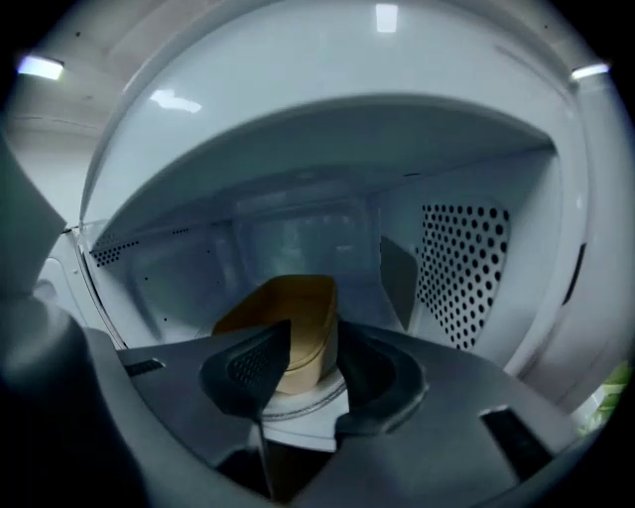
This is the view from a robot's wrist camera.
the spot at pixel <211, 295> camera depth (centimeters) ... 25.2
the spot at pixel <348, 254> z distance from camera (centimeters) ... 28.0
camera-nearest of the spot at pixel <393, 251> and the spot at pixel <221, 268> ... spot at pixel <393, 251>
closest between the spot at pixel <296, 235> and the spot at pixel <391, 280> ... spot at pixel <391, 280>
